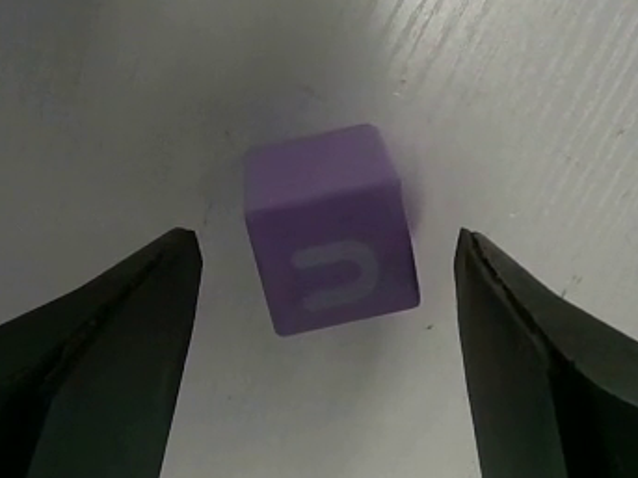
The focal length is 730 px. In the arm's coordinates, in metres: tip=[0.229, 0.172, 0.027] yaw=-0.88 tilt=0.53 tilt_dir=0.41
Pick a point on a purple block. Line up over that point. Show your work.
Purple block: at (324, 207)
Spot straight below the gripper: (324, 248)
Gap right in the image ≈ -0.001 m
Gap up in the image ≈ 0.015 m
Image right, in the arm's axes = (cos(yaw), sin(yaw)) = (cos(-0.88), sin(-0.88)) = (0.637, -0.771)
Image up, in the arm's axes = (-sin(yaw), cos(yaw)) = (0.771, 0.637)
Move = gap right * image right + gap up * image up = -0.001 * (0.637, -0.771) + 0.015 * (0.771, 0.637) = (0.011, 0.010) m
New position = tip + move = (0.229, 0.172) + (0.011, 0.010) = (0.240, 0.182) m
Distance to move = sqrt(0.011^2 + 0.010^2) = 0.015 m
Lined up before the move (within 0.02 m)? 0.015 < 0.02, so yes
